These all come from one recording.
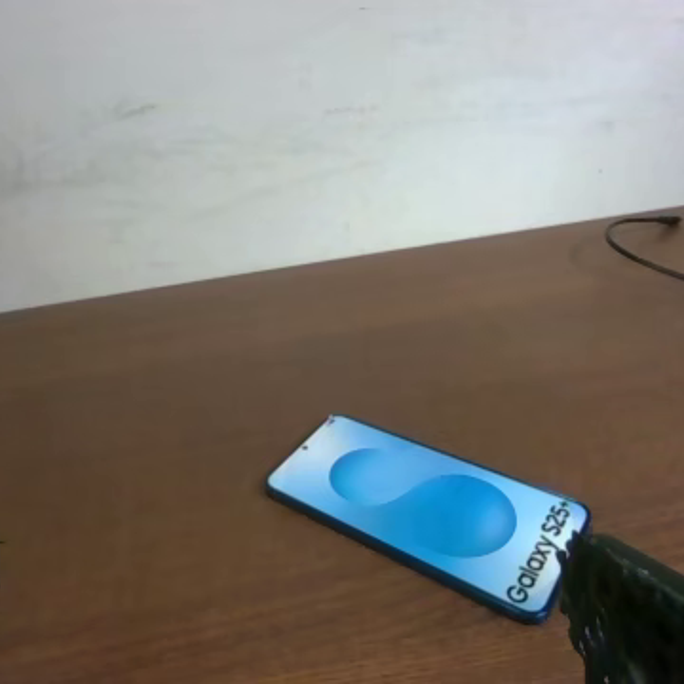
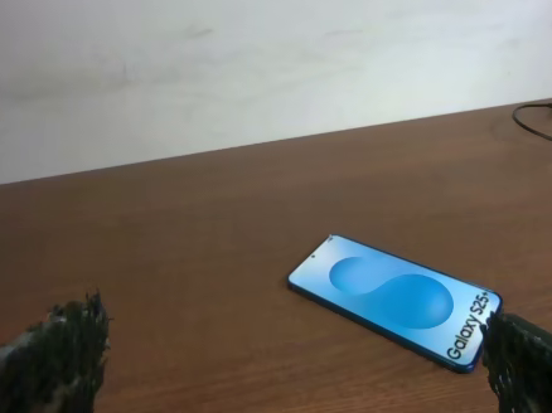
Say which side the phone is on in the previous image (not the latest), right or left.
right
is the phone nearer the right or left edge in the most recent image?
right
